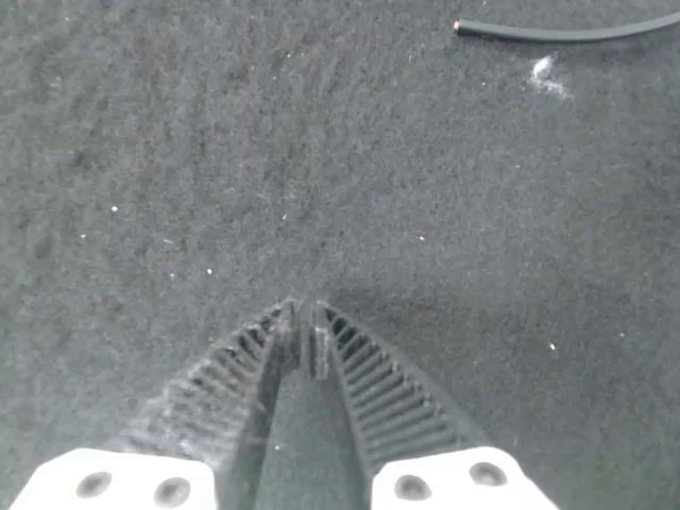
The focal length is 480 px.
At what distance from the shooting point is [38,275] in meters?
0.140

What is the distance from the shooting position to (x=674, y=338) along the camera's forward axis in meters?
0.137

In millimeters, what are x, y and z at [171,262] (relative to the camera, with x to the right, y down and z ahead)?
(-47, 5, 140)

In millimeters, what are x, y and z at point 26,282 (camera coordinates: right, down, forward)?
(-89, 10, 140)

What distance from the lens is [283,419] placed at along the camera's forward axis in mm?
133

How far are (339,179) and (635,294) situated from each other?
90 millimetres

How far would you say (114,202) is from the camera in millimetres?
141

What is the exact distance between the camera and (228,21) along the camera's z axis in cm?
14.3

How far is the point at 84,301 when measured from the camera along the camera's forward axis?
0.140 m

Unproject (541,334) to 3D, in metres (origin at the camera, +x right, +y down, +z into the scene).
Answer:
(0.059, 0.025, 0.138)

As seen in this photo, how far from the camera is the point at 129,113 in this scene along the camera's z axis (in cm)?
14.2

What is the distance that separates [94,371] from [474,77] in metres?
0.138

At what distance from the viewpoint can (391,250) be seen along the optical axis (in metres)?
0.139

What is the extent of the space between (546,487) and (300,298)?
85mm

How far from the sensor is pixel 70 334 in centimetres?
13.9

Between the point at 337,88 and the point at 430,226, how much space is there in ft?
0.159

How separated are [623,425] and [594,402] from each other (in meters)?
0.010

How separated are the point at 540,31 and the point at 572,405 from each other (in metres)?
0.106
